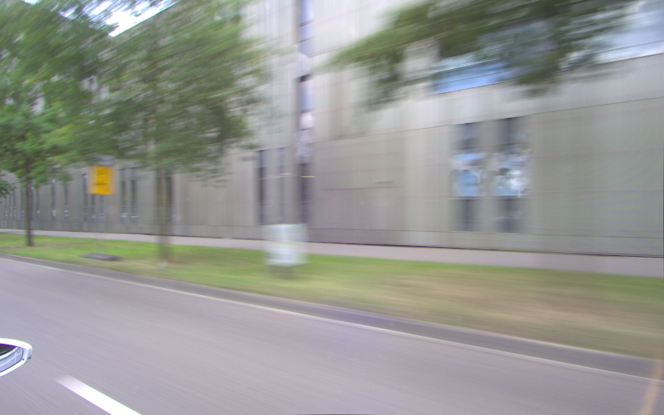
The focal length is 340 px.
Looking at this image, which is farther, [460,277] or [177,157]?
[177,157]

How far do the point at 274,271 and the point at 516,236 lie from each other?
824 centimetres

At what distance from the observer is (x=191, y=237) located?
1905cm

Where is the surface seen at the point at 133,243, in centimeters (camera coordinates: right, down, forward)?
(-930, 136, 1588)

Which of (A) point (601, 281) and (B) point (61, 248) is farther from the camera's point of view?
(B) point (61, 248)

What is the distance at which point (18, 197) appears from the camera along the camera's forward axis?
35154 mm

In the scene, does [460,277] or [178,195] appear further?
[178,195]

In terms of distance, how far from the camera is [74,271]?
9.44 meters

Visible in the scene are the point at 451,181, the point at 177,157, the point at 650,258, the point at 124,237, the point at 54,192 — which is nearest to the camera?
the point at 177,157

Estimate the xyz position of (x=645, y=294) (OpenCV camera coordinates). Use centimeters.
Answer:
(530, 131, 575)

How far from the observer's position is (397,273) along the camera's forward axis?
8.15 meters

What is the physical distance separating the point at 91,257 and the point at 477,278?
11.3m

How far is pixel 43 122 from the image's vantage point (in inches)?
536

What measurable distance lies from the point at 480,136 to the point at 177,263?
10410 millimetres

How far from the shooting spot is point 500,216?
37.3 feet

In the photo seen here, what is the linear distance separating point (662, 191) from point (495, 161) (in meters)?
4.27

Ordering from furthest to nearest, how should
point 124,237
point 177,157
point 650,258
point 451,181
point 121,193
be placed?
point 121,193
point 124,237
point 451,181
point 650,258
point 177,157

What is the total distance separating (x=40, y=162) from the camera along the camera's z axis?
1458 centimetres

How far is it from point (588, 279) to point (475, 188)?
5.45 m

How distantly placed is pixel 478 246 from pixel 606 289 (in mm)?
5595

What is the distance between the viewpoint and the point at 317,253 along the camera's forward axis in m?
11.0

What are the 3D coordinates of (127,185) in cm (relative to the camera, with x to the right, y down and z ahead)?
(-1430, -188, 2372)

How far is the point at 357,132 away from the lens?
7.02m
